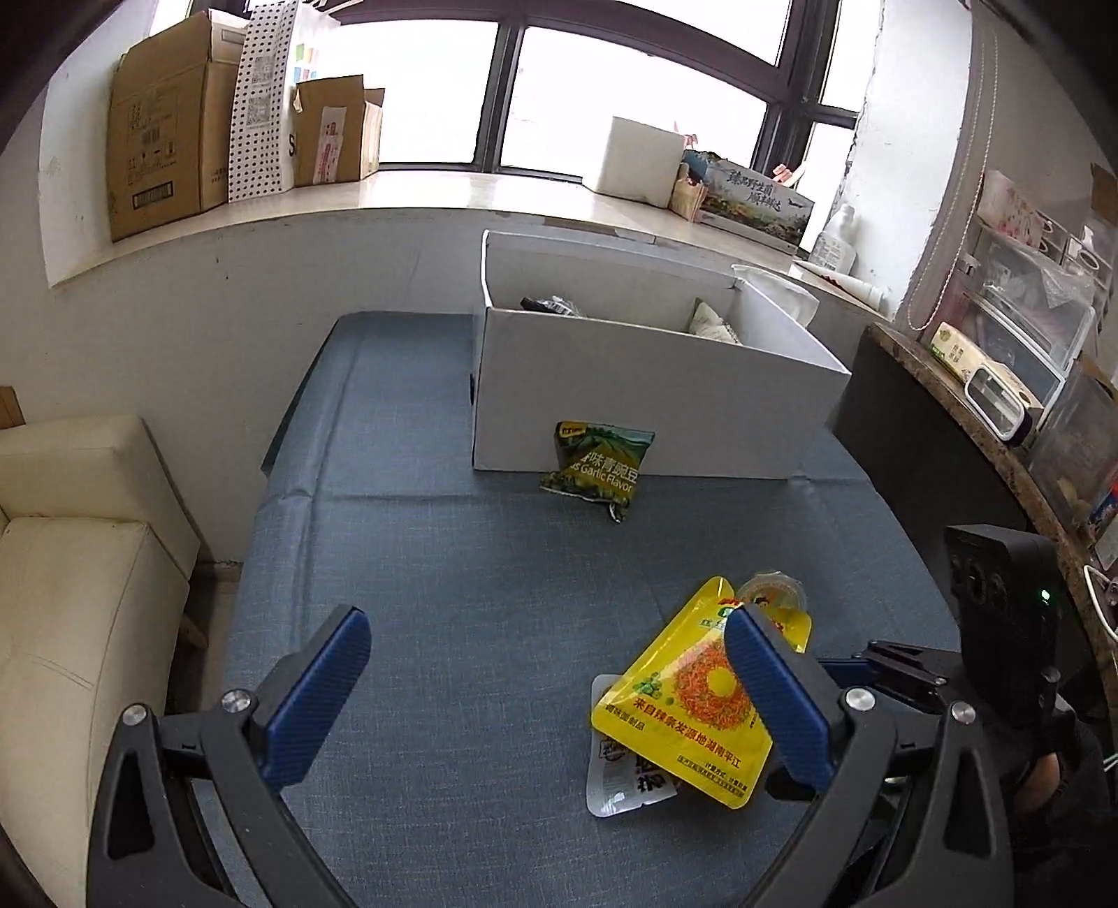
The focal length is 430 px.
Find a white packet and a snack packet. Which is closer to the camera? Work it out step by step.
White packet: pixel (622, 780), depth ≈ 16.6 cm
Snack packet: pixel (599, 458), depth ≈ 27.6 cm
Depths: 16.6 < 27.6
Closer: white packet
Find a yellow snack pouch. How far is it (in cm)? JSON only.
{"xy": [681, 707], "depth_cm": 17.2}
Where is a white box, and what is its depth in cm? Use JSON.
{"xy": [634, 158], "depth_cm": 65.8}
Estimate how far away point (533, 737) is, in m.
0.179
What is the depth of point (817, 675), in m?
0.074
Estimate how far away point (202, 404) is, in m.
0.468
